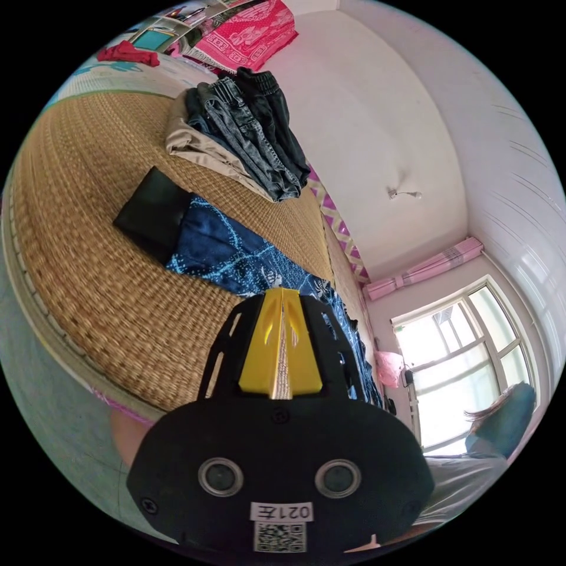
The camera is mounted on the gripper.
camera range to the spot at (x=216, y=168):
288 millimeters
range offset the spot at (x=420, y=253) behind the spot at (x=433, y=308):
271 millimeters
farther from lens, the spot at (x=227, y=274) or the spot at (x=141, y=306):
the spot at (x=227, y=274)
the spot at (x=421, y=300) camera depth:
1769 millimeters
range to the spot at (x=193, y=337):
148 millimeters
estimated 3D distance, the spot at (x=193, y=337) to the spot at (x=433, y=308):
2583 millimeters
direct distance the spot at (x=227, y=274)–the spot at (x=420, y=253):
2764 millimeters
